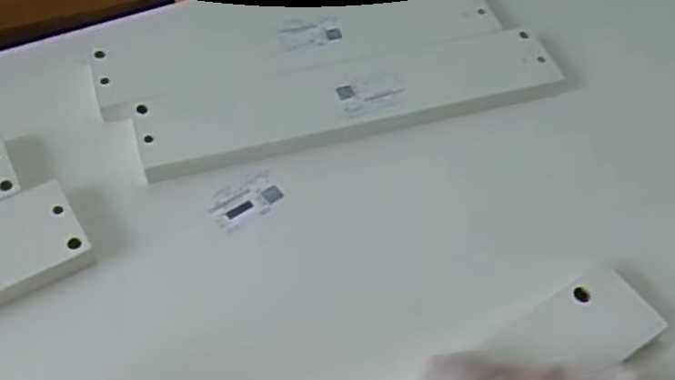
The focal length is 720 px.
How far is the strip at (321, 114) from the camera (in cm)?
58.5
